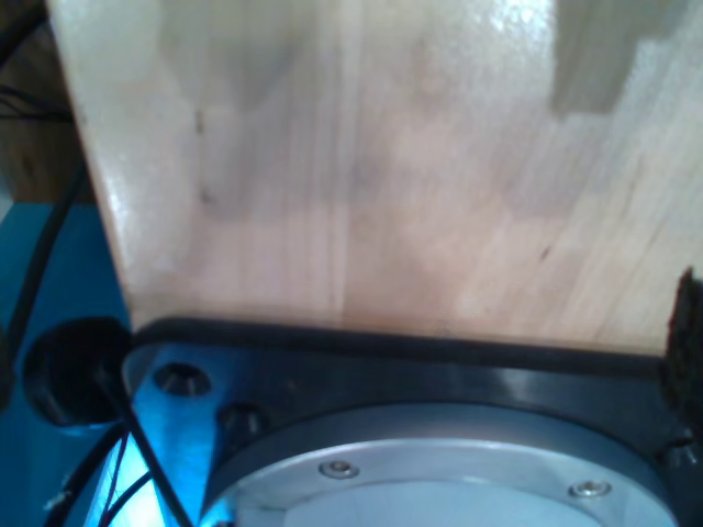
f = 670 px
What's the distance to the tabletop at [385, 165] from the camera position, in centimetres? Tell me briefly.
Around 10.3 cm.
